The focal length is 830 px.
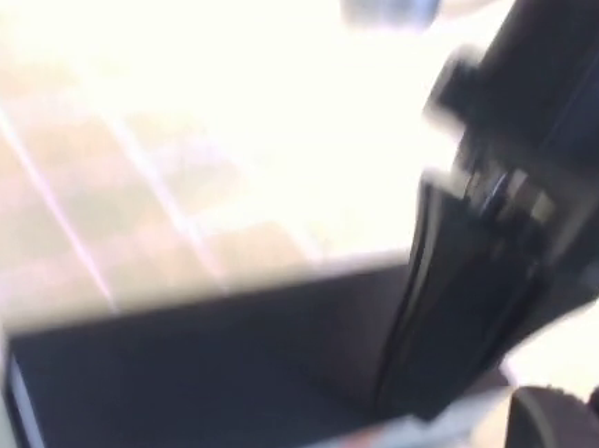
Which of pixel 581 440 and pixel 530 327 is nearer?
pixel 581 440

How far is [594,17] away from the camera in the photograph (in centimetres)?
21.3

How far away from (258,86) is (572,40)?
10.88 inches

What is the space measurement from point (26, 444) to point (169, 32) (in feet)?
0.902

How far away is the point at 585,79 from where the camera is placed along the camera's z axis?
21.4cm

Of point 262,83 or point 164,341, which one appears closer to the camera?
point 164,341

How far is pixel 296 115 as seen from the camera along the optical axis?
0.467m

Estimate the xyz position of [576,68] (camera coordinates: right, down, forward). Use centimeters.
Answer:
(6.8, -3.8, 21.5)

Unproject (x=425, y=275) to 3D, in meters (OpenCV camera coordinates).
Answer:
(0.038, 0.016, 0.254)

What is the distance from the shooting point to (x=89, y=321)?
0.910 feet

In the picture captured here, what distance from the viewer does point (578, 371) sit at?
38.6 cm

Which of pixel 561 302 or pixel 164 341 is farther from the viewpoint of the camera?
pixel 164 341

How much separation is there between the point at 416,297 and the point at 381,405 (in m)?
0.047

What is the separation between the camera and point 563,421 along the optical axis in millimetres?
100

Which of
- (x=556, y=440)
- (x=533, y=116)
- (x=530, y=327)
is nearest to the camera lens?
(x=556, y=440)

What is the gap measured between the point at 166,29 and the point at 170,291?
0.192 m

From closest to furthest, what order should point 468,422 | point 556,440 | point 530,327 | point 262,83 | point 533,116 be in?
point 556,440 → point 533,116 → point 530,327 → point 468,422 → point 262,83

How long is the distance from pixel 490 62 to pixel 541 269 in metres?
0.059

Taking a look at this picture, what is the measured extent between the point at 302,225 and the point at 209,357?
13.9cm

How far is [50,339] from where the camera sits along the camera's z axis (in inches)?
10.56

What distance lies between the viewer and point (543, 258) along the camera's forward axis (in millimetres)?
238

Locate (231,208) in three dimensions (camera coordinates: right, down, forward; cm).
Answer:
(-3.3, -0.7, 40.1)

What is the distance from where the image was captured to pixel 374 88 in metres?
0.505
